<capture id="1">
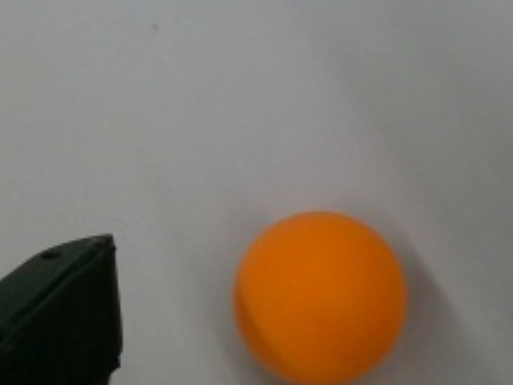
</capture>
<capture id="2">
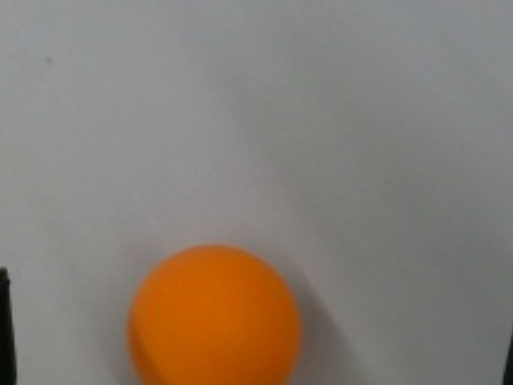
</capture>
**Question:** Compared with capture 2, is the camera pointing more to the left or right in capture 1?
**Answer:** Left.

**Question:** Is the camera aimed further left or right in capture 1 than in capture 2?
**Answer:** Left.

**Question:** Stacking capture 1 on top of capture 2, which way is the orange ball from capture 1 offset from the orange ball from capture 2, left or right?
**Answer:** Right.

